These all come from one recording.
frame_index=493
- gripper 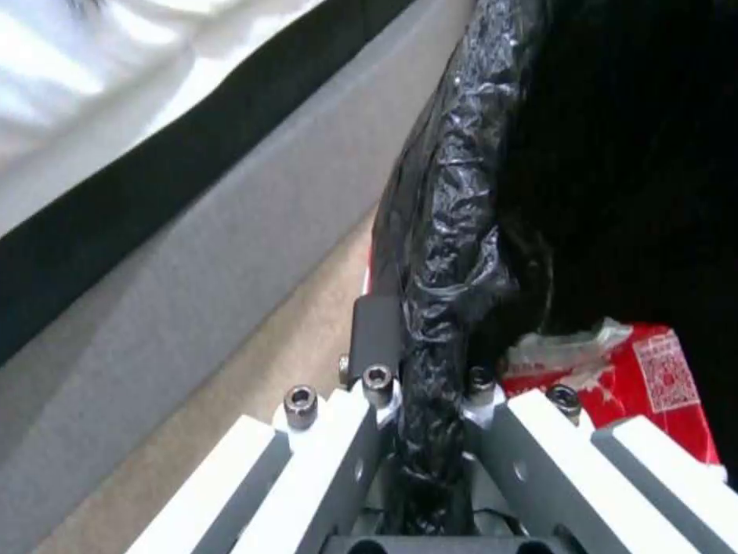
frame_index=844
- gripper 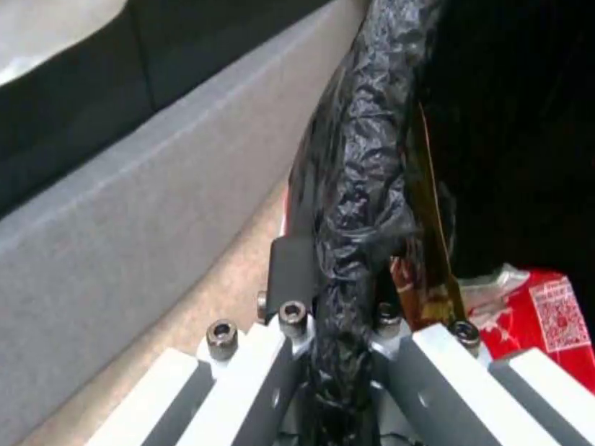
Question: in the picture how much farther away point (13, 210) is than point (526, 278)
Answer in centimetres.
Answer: 6.5

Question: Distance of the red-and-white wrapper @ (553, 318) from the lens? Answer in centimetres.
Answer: 22.1

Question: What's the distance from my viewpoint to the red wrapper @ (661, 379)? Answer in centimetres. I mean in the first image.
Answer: 21.8

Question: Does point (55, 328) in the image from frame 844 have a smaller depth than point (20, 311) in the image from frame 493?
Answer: no

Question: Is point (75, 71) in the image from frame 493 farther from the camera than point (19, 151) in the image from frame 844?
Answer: no

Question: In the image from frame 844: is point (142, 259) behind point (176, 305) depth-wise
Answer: no

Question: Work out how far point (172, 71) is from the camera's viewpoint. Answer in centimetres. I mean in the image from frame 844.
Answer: 39.5

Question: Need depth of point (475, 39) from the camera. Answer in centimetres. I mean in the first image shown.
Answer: 11.4

